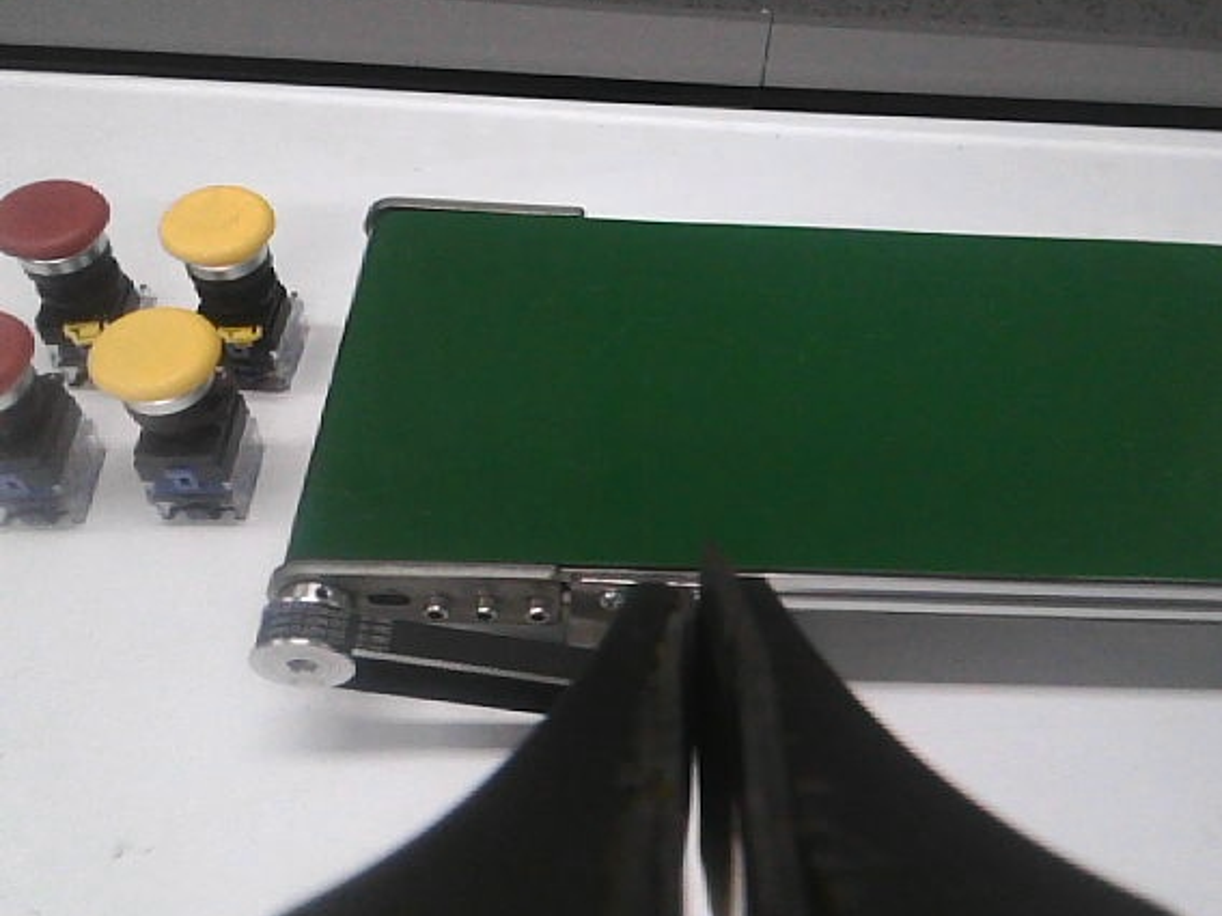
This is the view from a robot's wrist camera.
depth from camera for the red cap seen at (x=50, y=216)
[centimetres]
about 37.3 centimetres
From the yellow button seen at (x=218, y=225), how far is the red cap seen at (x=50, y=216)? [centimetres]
about 5.7 centimetres
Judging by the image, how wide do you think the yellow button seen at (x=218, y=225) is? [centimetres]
about 3.8 centimetres
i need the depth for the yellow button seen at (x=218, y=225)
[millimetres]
about 376 millimetres
